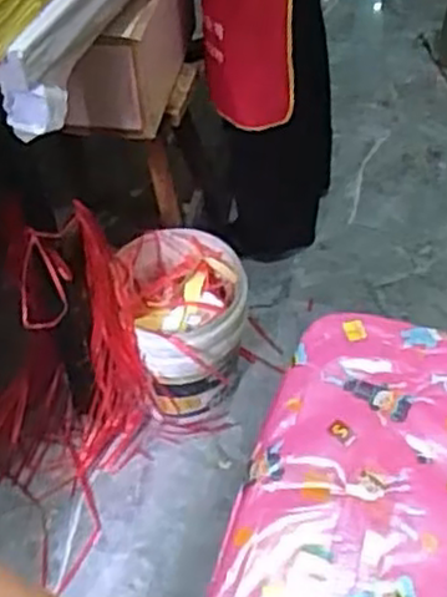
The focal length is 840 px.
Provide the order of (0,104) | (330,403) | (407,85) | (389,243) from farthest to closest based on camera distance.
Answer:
(407,85) > (389,243) > (0,104) > (330,403)

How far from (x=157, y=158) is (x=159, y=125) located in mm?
114

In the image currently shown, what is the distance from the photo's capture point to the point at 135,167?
1770 millimetres

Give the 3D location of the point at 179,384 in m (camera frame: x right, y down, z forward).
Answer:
(-0.073, 0.140, 1.487)

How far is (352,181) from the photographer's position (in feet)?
6.254

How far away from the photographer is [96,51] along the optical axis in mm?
1236

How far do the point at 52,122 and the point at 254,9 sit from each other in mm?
500

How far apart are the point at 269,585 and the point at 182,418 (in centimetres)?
91.2

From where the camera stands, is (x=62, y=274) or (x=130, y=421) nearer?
(x=62, y=274)

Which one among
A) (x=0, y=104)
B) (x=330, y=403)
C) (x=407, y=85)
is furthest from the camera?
(x=407, y=85)

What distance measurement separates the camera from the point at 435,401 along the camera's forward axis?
2.420 ft

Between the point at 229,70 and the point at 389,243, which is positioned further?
the point at 389,243

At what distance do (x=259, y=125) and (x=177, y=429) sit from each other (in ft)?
1.890

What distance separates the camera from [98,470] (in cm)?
155.1

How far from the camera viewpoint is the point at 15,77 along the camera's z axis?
39.04 inches

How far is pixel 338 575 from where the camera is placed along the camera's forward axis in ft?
2.151

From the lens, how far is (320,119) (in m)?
1.741

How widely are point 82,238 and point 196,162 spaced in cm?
48.0

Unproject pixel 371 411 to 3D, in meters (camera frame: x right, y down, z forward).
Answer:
(0.126, 0.093, 0.737)

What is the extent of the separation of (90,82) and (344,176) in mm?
796

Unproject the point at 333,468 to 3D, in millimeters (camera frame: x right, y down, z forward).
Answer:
(89, 134, 711)

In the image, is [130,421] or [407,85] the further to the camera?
[407,85]

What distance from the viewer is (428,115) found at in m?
2.039
